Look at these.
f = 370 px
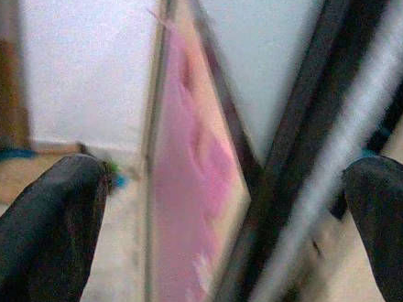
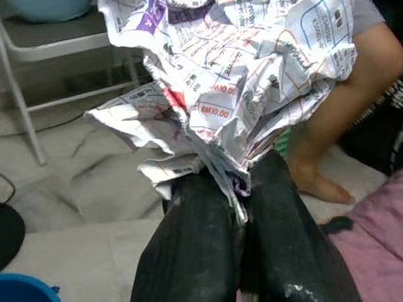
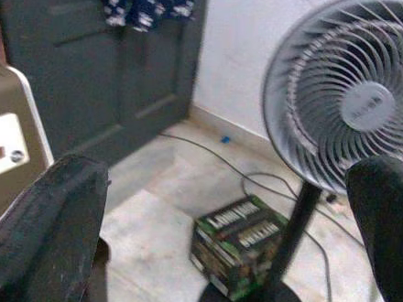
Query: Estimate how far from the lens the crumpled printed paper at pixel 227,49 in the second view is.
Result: Its depth is about 9.6 cm.
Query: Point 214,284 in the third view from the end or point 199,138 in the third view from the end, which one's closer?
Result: Point 214,284 in the third view from the end is in front.
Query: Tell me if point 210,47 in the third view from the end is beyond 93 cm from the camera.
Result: No.
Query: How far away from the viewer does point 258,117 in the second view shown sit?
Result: Its depth is about 8.3 cm.
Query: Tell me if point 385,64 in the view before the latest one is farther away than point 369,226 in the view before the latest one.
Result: Yes.
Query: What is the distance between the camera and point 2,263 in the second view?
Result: About 91.8 cm from the camera.
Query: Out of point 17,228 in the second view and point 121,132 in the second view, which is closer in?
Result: That's point 121,132 in the second view.
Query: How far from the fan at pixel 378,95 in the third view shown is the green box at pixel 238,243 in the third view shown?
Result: About 56.2 cm.
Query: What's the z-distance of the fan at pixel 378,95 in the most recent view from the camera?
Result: I'd estimate 44.2 cm.
